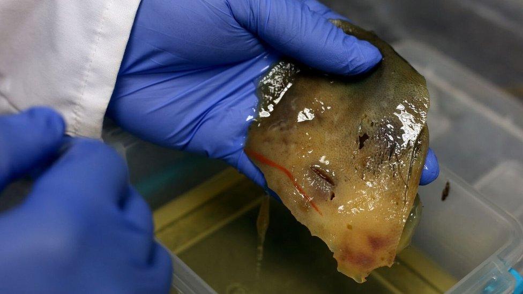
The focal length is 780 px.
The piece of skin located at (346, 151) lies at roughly forty-eight centimetres from the camera.
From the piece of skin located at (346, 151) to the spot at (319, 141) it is two centimetres.
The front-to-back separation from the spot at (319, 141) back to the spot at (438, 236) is nine centimetres.
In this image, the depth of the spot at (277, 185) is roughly forty-nine centimetres.
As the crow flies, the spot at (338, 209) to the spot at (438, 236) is thirteen centimetres.
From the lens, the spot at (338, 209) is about forty-seven centimetres away.
